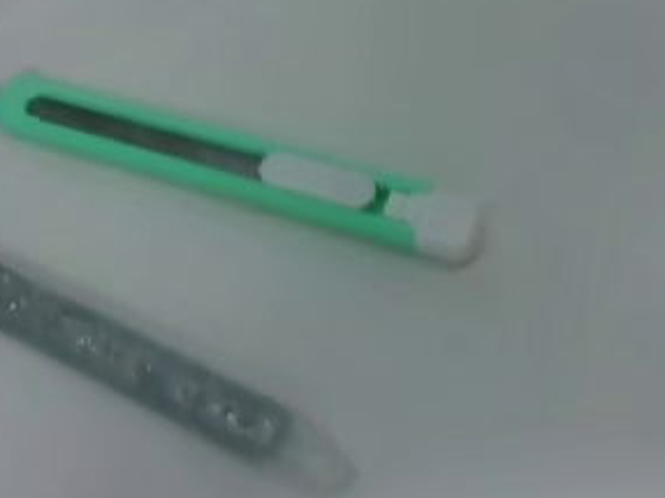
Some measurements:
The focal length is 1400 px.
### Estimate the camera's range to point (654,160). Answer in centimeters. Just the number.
32.6

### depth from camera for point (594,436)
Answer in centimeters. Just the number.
30.5

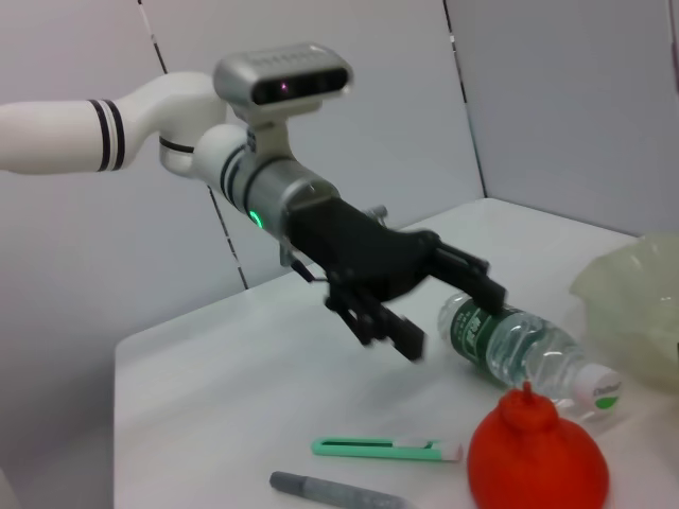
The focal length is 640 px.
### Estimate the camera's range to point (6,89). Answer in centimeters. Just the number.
77.8

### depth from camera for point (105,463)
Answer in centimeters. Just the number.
94.0

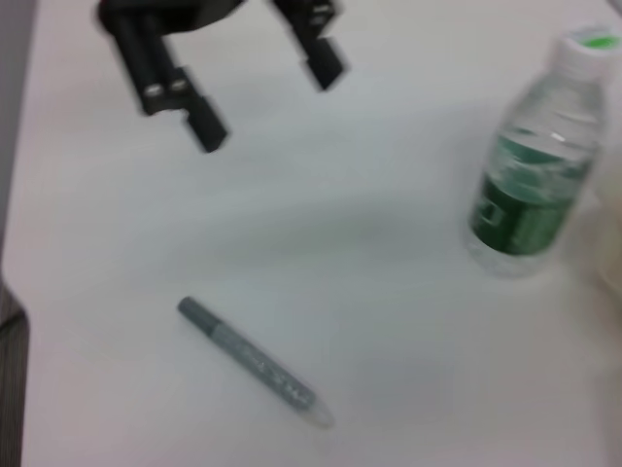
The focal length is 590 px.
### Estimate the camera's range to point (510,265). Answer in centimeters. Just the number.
40.0

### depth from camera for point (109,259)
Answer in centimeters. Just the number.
43.3

